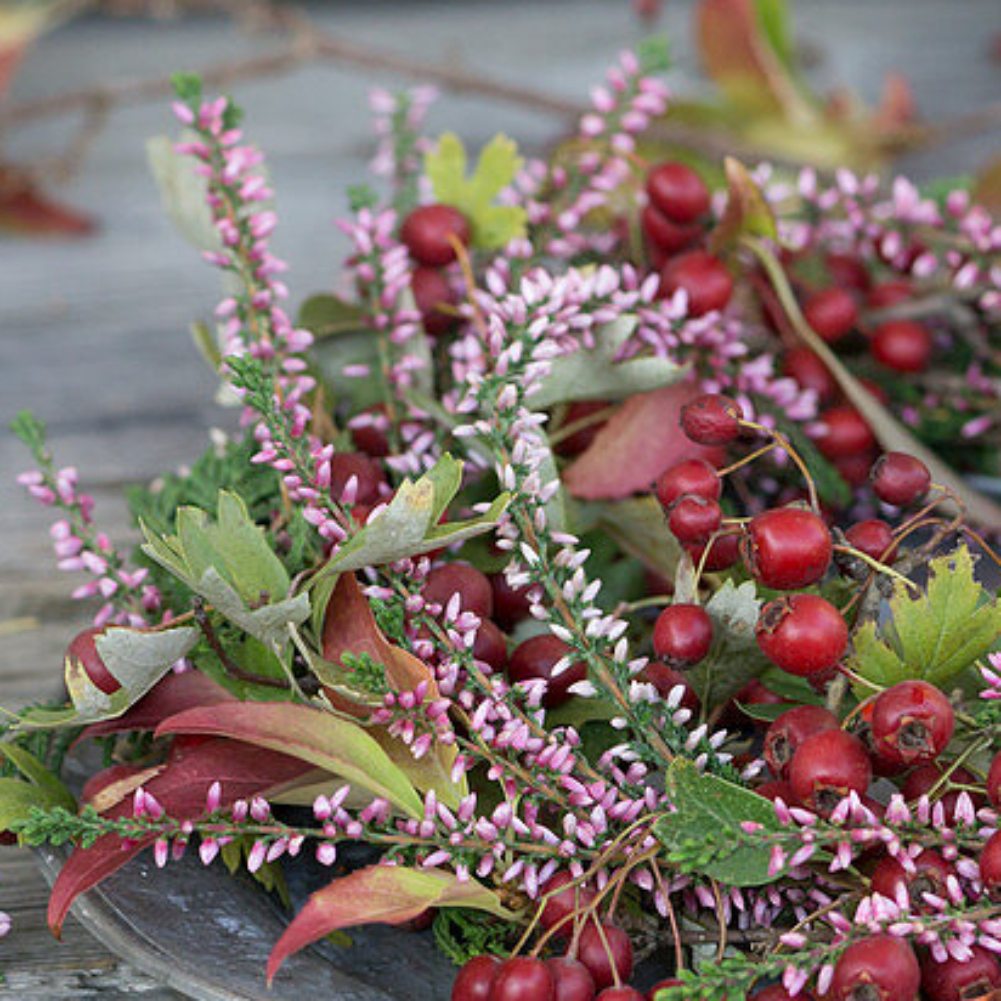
Along the viewing direction, how far away is the green leaf at (931, 630) in m? No need to be exact. -> 0.54 m
Camera-to-spot at pixel (591, 326) range in m? No need to be exact. -> 0.59 m
Find the depth of the spot at pixel (93, 334). In m, please. No need to be exact. -> 0.88 m
Tell me the distance from the camera to the spot at pixel (759, 122). In m, please. No need to be exact. -> 0.88 m
Depth to the spot at pixel (385, 676), please. In m, please. No need to be exact. -> 0.54 m
How far does the green leaf at (931, 630) sit from the spot at pixel (759, 122) in m? No need to be exact. -> 0.37 m
How far apart, point to point, are the spot at pixel (93, 334) and the spot at pixel (385, 676) in m? No need to be exact. -> 0.37 m
